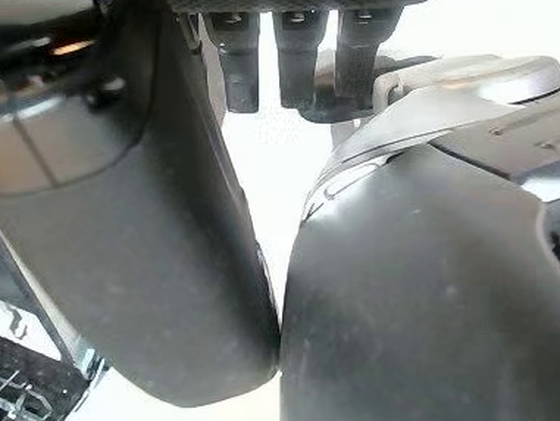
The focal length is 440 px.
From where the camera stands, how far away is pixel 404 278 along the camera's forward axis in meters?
0.075

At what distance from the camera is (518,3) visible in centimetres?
59.2

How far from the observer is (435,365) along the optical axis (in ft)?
0.223

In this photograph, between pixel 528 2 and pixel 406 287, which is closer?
pixel 406 287

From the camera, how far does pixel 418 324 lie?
0.236 feet

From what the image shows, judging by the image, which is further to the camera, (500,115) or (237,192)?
(500,115)

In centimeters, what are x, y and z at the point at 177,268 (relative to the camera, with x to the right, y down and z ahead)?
(-1.5, 0.8, 6.3)

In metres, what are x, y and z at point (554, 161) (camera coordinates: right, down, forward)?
(0.058, -0.011, 0.097)

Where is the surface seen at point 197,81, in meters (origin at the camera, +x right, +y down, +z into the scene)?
(-0.011, -0.018, 0.060)

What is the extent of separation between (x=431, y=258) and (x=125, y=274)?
48mm

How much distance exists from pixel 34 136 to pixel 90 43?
11 mm

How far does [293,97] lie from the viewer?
151 mm

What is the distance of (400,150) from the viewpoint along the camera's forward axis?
4.31 inches

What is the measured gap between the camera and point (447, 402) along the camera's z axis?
0.211 ft

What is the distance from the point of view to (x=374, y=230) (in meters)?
0.085

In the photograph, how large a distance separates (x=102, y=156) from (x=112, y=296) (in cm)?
2.5

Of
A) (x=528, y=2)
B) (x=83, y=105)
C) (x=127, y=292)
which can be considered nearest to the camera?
(x=83, y=105)

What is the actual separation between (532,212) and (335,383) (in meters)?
0.041

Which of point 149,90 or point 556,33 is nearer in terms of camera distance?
point 149,90

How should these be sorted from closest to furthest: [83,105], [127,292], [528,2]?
1. [83,105]
2. [127,292]
3. [528,2]

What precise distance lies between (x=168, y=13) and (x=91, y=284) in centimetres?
3.8

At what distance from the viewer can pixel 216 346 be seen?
3.09 inches

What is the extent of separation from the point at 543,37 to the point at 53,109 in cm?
70.5
